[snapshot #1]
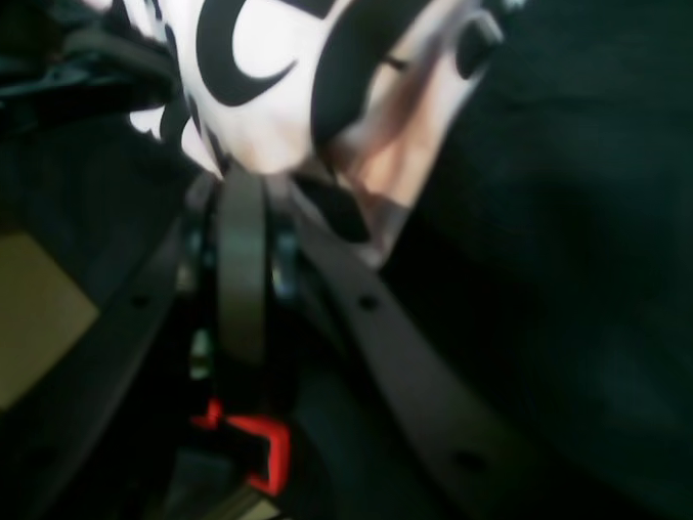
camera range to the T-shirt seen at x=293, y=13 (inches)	7.0
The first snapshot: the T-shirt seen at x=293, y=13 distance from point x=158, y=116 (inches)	3.1
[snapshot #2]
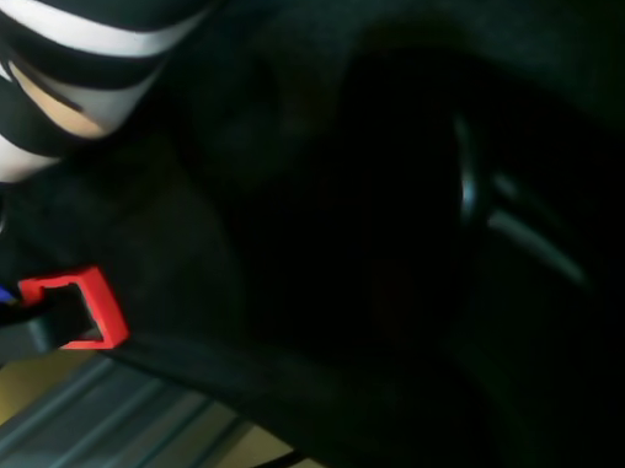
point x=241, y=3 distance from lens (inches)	5.3
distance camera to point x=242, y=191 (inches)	6.4
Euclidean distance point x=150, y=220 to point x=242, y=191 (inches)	1.5
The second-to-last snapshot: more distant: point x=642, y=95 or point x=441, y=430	point x=642, y=95
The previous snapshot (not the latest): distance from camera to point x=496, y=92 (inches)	6.3
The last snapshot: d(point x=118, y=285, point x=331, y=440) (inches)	3.1
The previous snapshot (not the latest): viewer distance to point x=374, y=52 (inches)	6.6
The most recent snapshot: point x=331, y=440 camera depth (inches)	7.5
